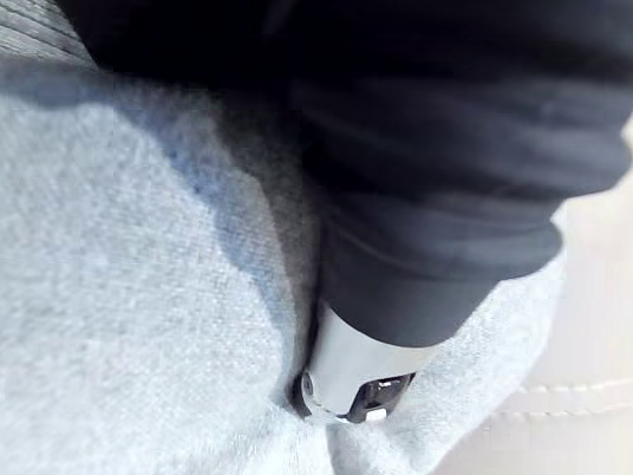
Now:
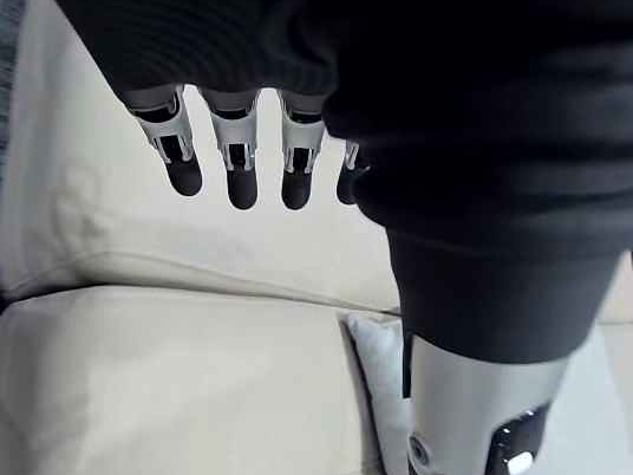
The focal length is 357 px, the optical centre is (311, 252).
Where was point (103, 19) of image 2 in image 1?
on the gripper
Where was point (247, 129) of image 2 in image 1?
out of view
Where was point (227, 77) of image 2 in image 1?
on the gripper
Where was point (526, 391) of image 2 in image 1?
on the gripper
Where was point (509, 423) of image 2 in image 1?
on the gripper
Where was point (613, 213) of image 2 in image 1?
on the gripper
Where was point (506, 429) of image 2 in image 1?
on the gripper
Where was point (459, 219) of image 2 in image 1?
on the gripper
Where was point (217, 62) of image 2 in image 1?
on the gripper
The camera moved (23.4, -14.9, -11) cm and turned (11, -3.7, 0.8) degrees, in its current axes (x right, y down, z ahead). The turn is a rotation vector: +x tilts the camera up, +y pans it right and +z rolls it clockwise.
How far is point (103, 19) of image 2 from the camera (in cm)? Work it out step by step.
In image 1: it moves with the camera, so can't triangulate
Estimated depth ≈ 6.9 cm
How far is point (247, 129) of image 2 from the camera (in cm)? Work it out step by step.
In image 1: out of view, so can't triangulate
Estimated depth ≈ 15.7 cm
